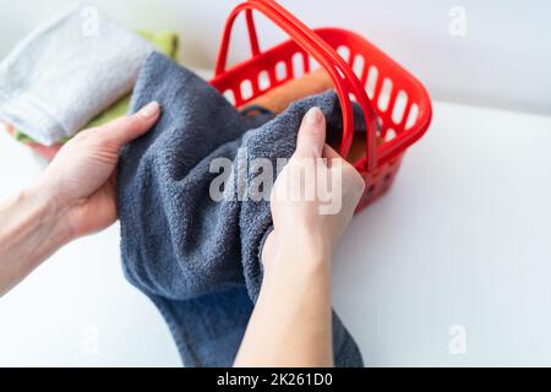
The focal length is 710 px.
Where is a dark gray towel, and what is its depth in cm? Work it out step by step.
Position in the image: (197, 226)
Opposite edges: (185, 69), (219, 365)
Size in the image = sqrt((219 - 185)^2 + (365 - 69)^2) = 298 px
Physical size: about 32.0 cm
Depth = focal length * physical size / size in the image = 710 * 32.0 / 298 = 76.2 cm
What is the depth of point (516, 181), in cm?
90.4
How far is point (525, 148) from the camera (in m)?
0.925
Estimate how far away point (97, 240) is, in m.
0.884
